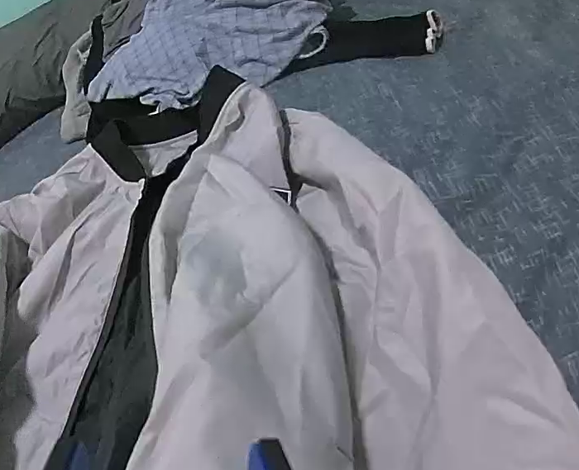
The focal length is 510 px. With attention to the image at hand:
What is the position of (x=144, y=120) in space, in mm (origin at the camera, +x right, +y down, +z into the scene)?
(-161, -137, 565)

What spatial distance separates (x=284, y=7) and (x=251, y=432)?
57.5 centimetres

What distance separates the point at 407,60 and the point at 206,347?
403 millimetres

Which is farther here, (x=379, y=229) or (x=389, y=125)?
(x=389, y=125)

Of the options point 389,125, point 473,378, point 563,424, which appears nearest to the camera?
point 563,424

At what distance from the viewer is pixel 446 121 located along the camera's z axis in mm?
405

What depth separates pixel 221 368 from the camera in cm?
21.3

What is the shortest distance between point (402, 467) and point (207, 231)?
179 millimetres

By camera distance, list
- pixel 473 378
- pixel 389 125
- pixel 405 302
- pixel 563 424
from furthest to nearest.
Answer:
pixel 389 125, pixel 405 302, pixel 473 378, pixel 563 424

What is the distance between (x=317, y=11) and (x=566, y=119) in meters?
0.377

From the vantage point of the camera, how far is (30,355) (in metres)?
0.352

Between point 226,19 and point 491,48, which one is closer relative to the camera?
point 491,48

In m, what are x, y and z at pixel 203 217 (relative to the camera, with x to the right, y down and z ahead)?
(-0.055, -0.011, 0.326)

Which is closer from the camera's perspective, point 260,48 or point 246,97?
point 246,97

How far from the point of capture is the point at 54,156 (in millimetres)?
717

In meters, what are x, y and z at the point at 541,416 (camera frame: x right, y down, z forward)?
(0.096, 0.060, 0.163)

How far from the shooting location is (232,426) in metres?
0.190

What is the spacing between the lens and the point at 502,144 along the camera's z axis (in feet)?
1.172

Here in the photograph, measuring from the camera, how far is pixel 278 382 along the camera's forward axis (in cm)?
21.8

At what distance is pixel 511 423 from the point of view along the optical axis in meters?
0.170

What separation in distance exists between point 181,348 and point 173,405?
0.031 m

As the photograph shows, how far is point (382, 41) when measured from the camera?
1.762ft

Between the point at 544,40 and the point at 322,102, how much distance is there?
24.4 centimetres
